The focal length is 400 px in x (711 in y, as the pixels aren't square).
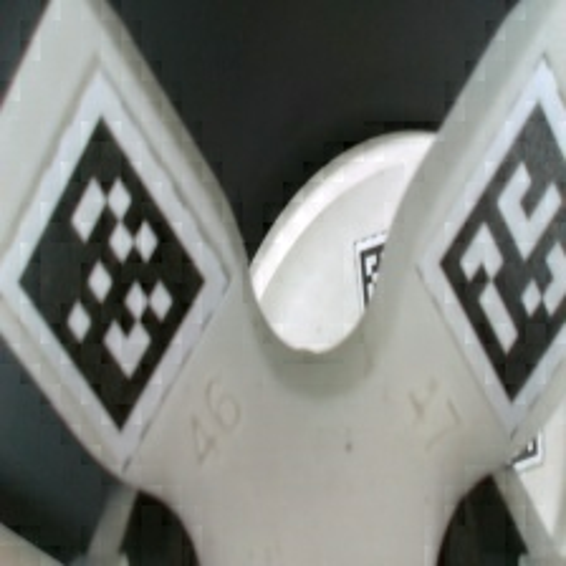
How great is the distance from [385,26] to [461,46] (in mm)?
36

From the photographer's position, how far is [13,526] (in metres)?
0.199

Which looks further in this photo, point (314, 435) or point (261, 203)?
point (261, 203)

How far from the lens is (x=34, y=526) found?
200 mm

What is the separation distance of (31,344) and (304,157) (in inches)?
5.42

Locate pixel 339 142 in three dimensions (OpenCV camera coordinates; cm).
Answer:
(2.5, -3.6, 18.6)

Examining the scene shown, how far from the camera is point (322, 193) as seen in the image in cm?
17.4

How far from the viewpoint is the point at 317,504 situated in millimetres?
72

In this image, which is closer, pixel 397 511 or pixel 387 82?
pixel 397 511

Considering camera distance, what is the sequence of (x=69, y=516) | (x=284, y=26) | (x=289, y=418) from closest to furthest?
(x=289, y=418) < (x=284, y=26) < (x=69, y=516)

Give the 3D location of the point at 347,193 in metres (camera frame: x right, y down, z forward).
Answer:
(0.028, -0.022, 0.186)

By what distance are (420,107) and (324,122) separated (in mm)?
45

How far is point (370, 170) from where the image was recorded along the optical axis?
174 mm

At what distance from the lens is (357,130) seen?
186 millimetres

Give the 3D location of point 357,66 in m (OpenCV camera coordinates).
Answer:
(0.032, -0.054, 0.182)

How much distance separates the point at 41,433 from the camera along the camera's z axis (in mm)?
193

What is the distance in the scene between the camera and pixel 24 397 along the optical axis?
0.623 feet

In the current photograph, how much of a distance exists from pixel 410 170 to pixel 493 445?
0.127m

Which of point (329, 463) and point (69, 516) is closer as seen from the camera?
point (329, 463)

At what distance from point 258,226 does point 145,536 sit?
0.417 ft

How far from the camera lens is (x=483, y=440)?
69 mm

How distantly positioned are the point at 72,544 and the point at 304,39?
181mm

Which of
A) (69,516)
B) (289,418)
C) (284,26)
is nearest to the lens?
(289,418)
